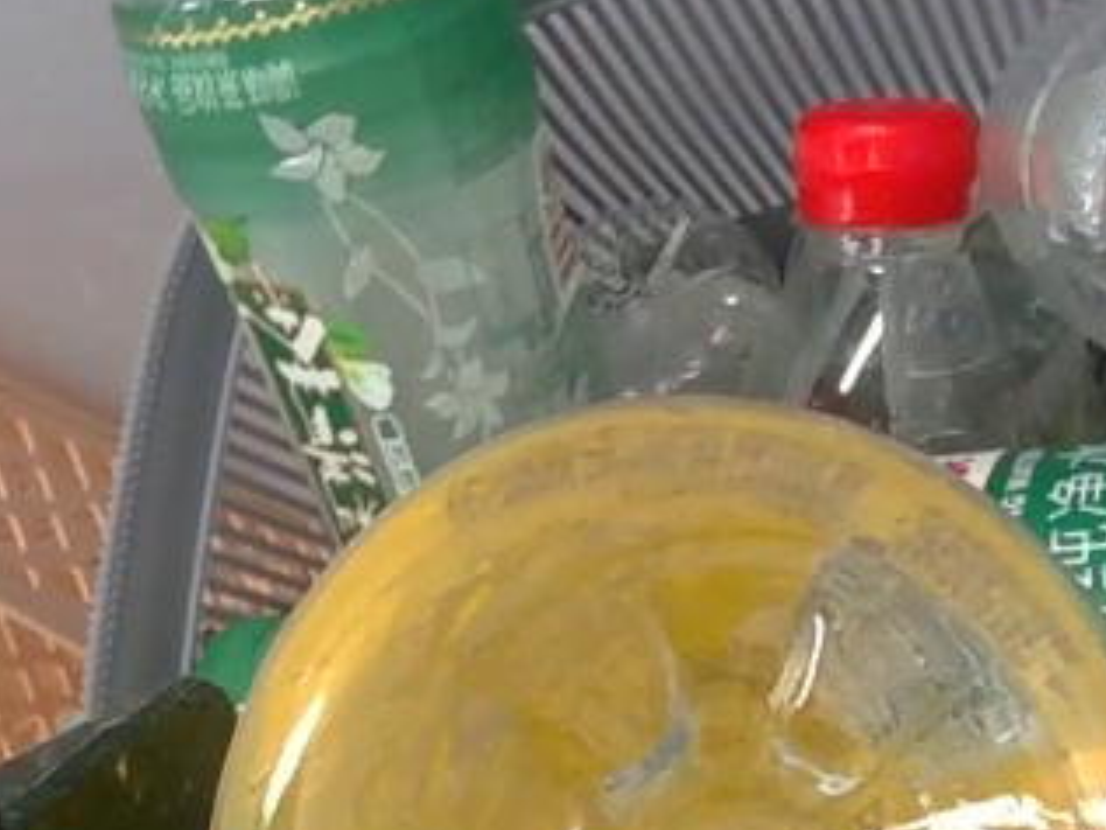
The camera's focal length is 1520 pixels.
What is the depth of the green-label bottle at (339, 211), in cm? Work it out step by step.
Physical span ≈ 5.8 cm
Edges: (213, 266), (541, 125)
Span in the image = sqrt((541 - 213)^2 + (266 - 125)^2) = 357 px
Depth = focal length * physical span / span in the image = 1520 * 5.8 / 357 = 24.7 cm
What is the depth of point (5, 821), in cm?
10.2
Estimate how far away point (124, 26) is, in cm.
23.3
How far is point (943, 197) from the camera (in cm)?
25.9
